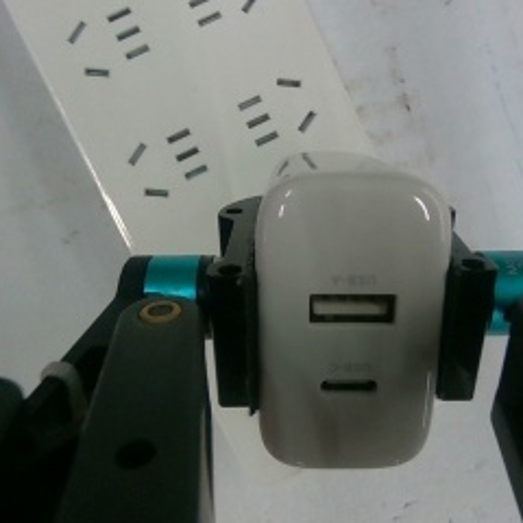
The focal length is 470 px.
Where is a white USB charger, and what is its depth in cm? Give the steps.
Pixel: (351, 317)
Endpoints: (260, 310), (441, 310)
Apparent size = 441 - 260 = 181 px
Physical size ≈ 3.4 cm
Depth = focal length * physical size / apparent size = 470 * 3.4 / 181 = 8.8 cm
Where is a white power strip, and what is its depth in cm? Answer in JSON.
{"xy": [192, 120], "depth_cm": 15.0}
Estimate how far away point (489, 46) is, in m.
0.185
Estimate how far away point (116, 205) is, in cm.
15.0
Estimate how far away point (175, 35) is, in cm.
14.7
